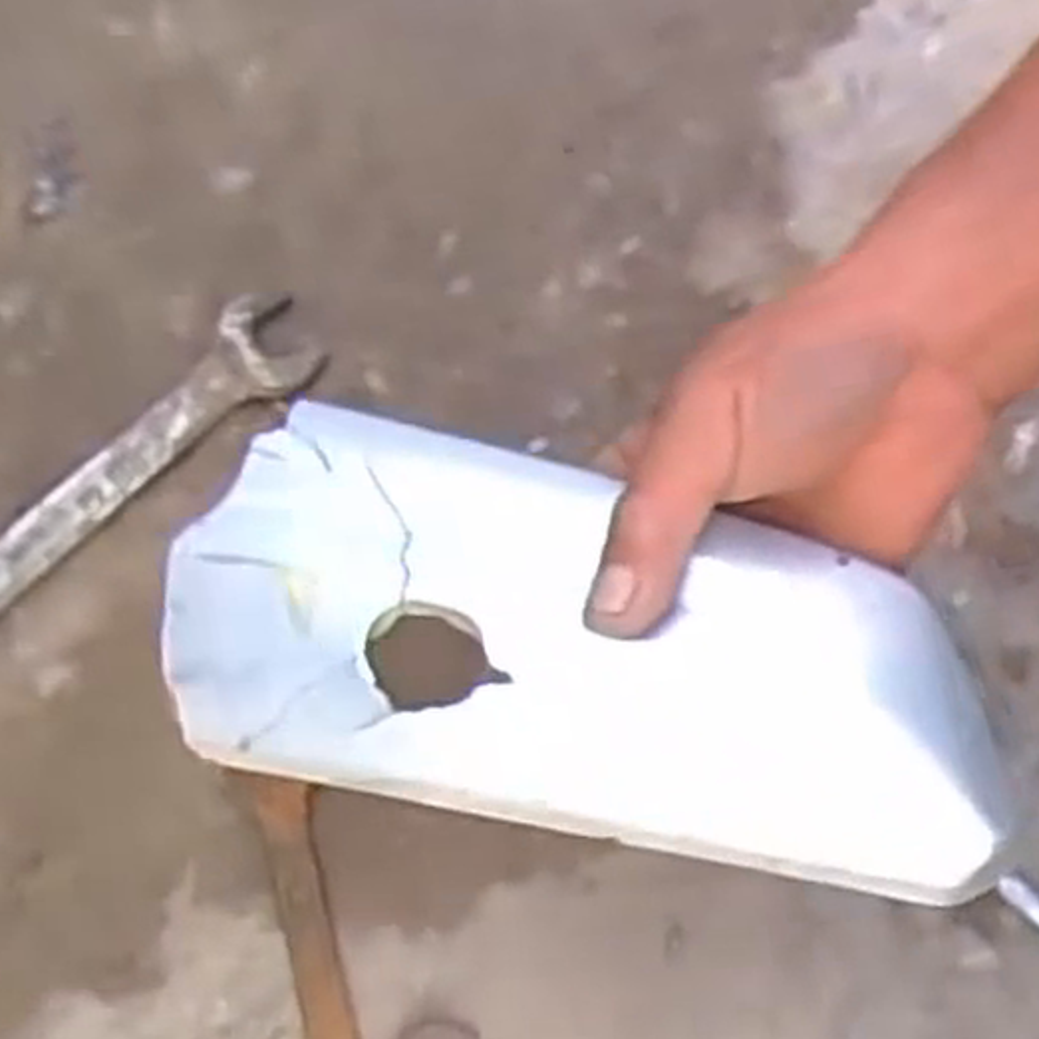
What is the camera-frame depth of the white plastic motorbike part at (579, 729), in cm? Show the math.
Opposite edges: (166, 568), (992, 734)
Physical size across the line of sight ≈ 22.6 cm
Size in the image = √((992 − 166)² + (734 − 568)²) = 843 px
Focal length ≈ 1540 px
Depth = focal length × physical size ÷ size in the image = 1540 × 22.6 ÷ 843 = 41.3 cm
